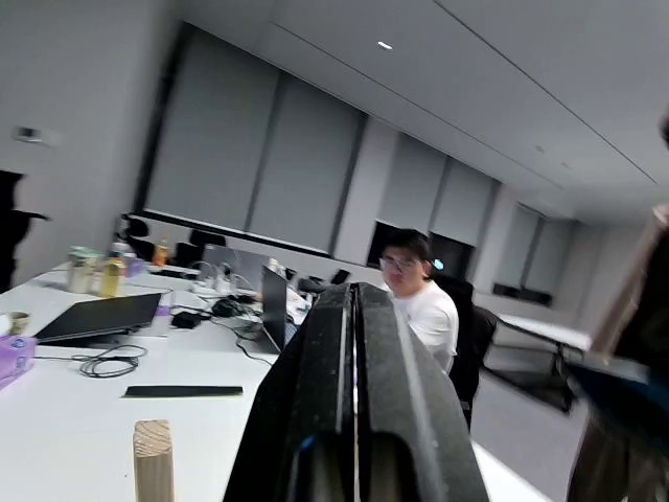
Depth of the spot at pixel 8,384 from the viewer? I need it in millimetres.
The camera depth at the spot at pixel 8,384 is 526 millimetres.

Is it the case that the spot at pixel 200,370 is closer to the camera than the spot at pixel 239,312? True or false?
True

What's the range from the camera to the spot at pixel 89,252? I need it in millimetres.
From the lens, the spot at pixel 89,252 is about 1051 millimetres away.

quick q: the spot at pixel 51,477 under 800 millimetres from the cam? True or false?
True

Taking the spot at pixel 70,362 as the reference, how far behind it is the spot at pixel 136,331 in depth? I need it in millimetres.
Seen from the camera, the spot at pixel 136,331 lies further off than the spot at pixel 70,362 by about 199 millimetres.

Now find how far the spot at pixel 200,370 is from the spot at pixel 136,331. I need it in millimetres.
Measured point to point, the spot at pixel 136,331 and the spot at pixel 200,370 are 251 millimetres apart.

